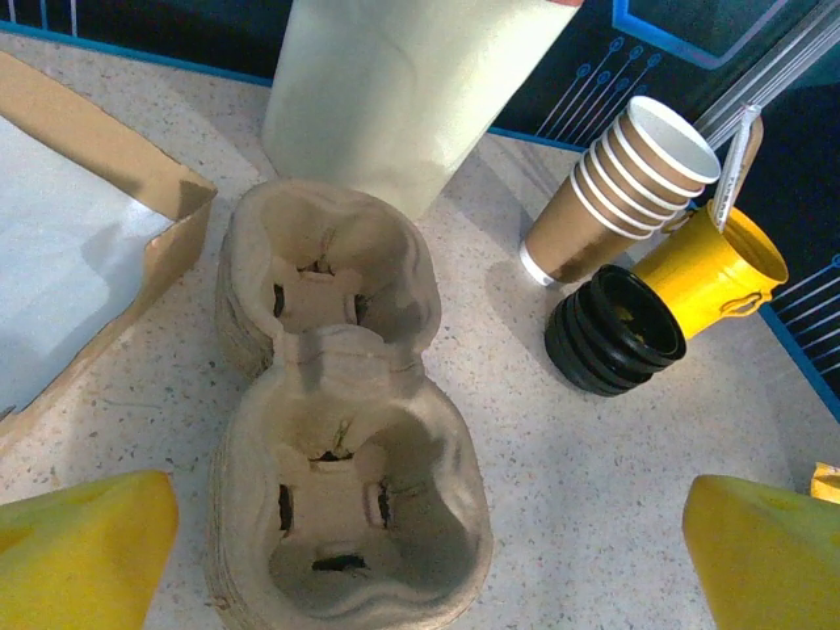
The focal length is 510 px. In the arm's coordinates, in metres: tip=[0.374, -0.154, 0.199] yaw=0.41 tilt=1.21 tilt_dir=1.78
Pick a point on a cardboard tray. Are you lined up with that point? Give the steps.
Cardboard tray: at (47, 110)
Spot straight below the gripper: (278, 599)
Error right in the image ≈ -0.168 m
Error up in the image ≈ 0.234 m
Image right, in the arm's axes = (cos(yaw), sin(yaw)) = (cos(0.41), sin(0.41)) = (0.917, 0.399)
Image up, in the arm's axes = (-sin(yaw), cos(yaw)) = (-0.399, 0.917)
Move = error right * image right + error up * image up = -0.168 * (0.917, 0.399) + 0.234 * (-0.399, 0.917) = (-0.247, 0.148) m
New position = tip + move = (0.374, -0.154) + (-0.247, 0.148) = (0.127, -0.006) m
Distance to move = sqrt((-0.247)^2 + 0.148^2) = 0.288 m
Lined up (within 0.02 m)? 0.288 >= 0.02, so no
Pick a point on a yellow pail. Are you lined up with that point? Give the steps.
Yellow pail: at (710, 274)
Spot straight below the gripper: (278, 599)
Error right in the image ≈ 0.322 m
Error up in the image ≈ 0.280 m
Image right, in the arm's axes = (cos(yaw), sin(yaw)) = (cos(0.41), sin(0.41)) = (0.917, 0.399)
Image up, in the arm's axes = (-sin(yaw), cos(yaw)) = (-0.399, 0.917)
Move = error right * image right + error up * image up = 0.322 * (0.917, 0.399) + 0.280 * (-0.399, 0.917) = (0.184, 0.385) m
New position = tip + move = (0.374, -0.154) + (0.184, 0.385) = (0.558, 0.231) m
Distance to move = sqrt(0.184^2 + 0.385^2) = 0.427 m
Lined up (within 0.02 m)? 0.427 >= 0.02, so no
